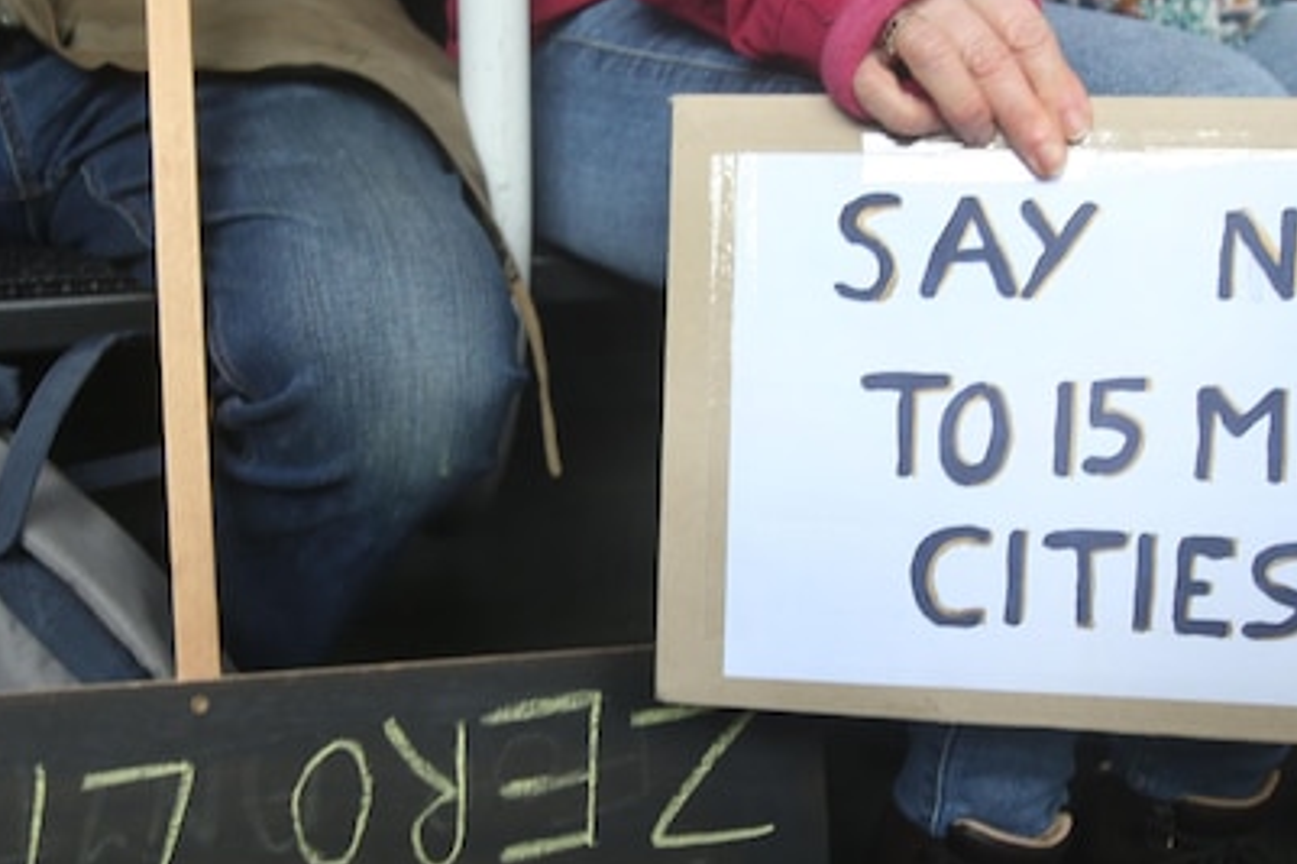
Where along the depth axis is the spot at pixel [477, 341], counting from the camera (inches)?
=> 41.6 inches.
From the viewpoint of this shot, is the blue jeans at [1114, 63] under 20 inches away? True or false?
=> False.
From the camera, how far is the cardboard frame on sign at [1188, 312] (inches)?
=> 35.5 inches.
how far between the blue jeans at [1114, 63] and the spot at pixel [1085, 328]
(Unit: inches)
=> 8.0 inches.
